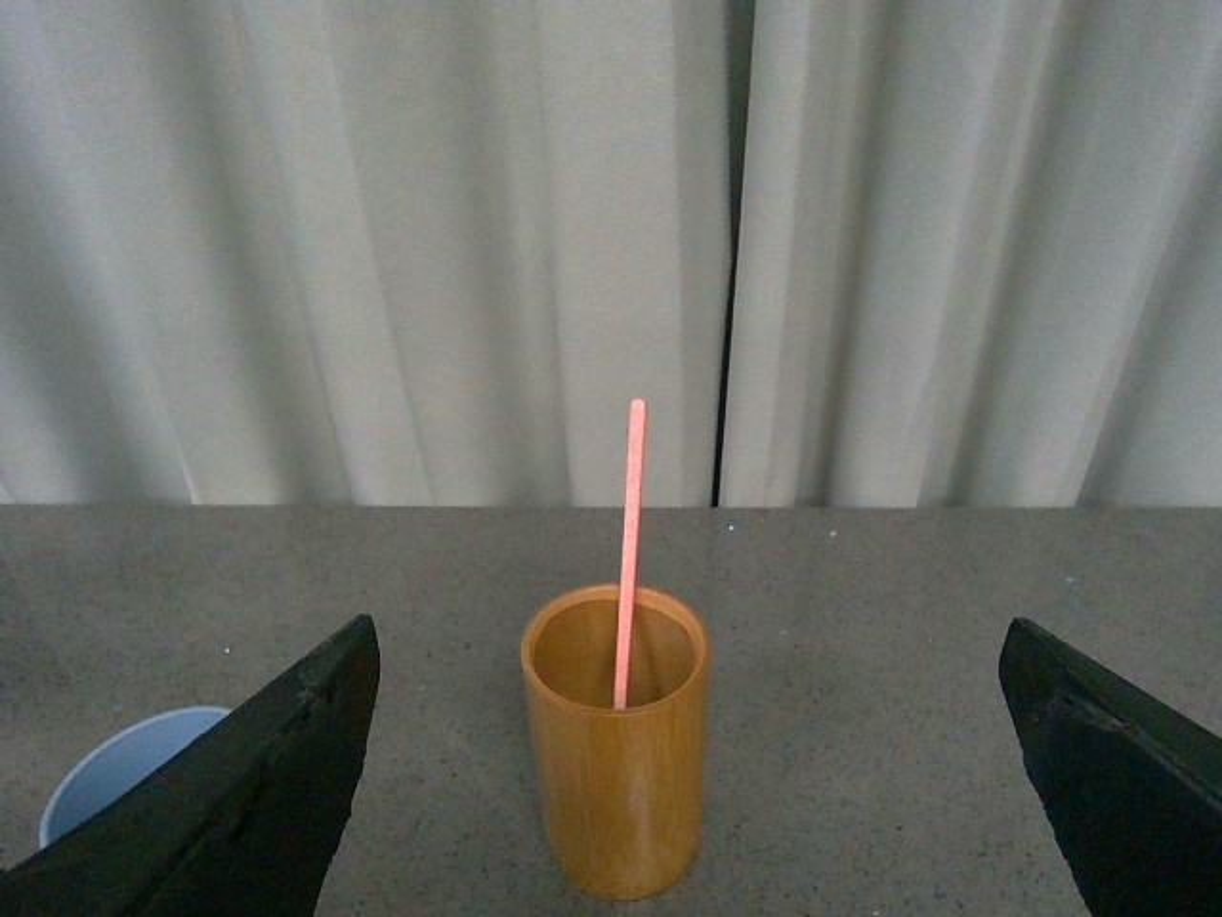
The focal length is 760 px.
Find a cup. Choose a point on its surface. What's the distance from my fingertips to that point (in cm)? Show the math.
Where the fingertips would meet: at (672, 639), depth ≈ 10.0 cm
Cup: at (621, 772), depth ≈ 30.7 cm
Ahead = object depth - fingertip depth = 30.7 - 10.0 = 20.7 cm
Right of the fingertips ≈ -0.4 cm
Down from the fingertips ≈ 10.1 cm
Total distance = sqrt(ahead^2 + right^2 + down^2) = sqrt(20.7^2 + (-0.4)^2 + 10.1^2) = 23.0 cm
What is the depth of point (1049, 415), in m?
0.62
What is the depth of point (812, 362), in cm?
61.5
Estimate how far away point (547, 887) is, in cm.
36.2
